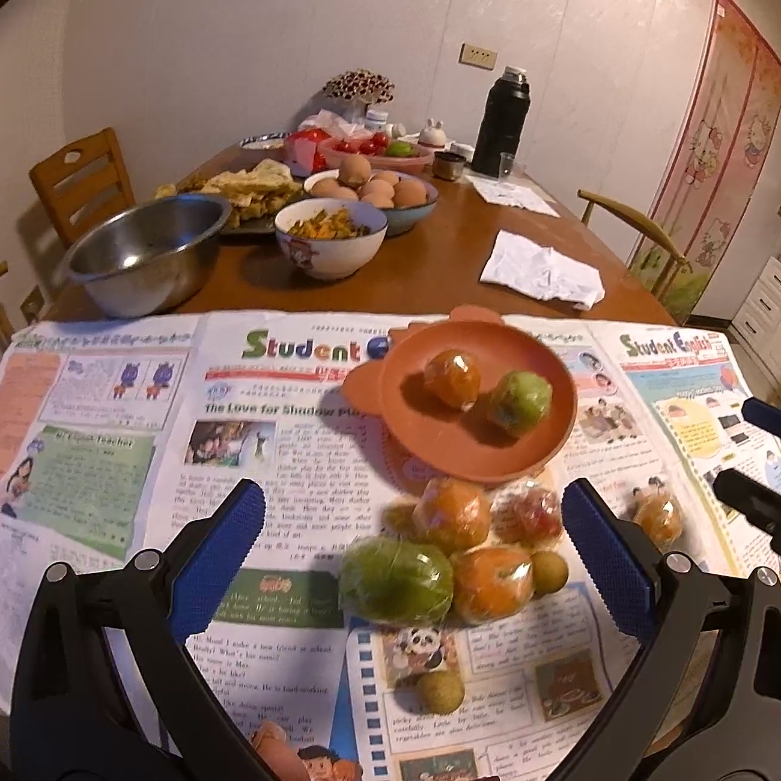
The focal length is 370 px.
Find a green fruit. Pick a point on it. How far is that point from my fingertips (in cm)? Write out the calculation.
Where the fingertips would meet: pixel (410, 480), depth ≈ 13.1 cm
Green fruit: pixel (519, 402), depth ≈ 23.0 cm
Forward = object depth - fingertip depth = 23.0 - 13.1 = 9.9 cm
Right of the fingertips ≈ 7.0 cm
Down from the fingertips ≈ -2.3 cm
Straight-line distance = √(forward² + right² + down²) = √(9.9² + 7.0² + (-2.3)²) = 12.3 cm
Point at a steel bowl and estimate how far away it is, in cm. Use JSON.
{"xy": [136, 270], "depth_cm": 22.6}
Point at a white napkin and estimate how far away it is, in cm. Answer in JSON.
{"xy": [539, 272], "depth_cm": 44.1}
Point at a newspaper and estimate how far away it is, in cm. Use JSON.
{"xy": [106, 435], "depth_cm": 19.8}
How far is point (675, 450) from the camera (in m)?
0.270
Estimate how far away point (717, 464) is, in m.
0.265
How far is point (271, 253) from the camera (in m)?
0.386
